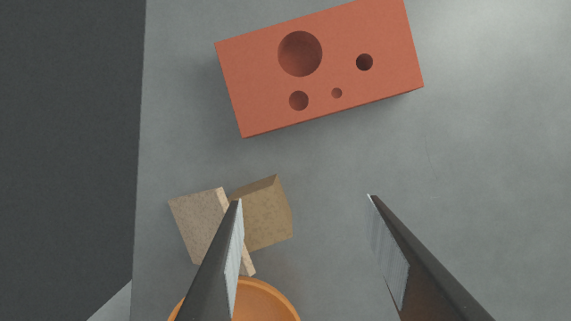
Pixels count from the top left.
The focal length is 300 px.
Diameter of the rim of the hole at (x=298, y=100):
0.017 meters
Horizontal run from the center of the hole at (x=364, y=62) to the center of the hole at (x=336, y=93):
0.035 meters
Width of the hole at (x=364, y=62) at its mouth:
0.015 meters
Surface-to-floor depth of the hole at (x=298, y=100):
0.012 meters
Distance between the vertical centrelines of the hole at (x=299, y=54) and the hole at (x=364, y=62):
0.056 meters
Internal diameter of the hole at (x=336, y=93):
0.009 meters
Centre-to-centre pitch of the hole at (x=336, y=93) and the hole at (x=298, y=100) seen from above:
0.033 meters
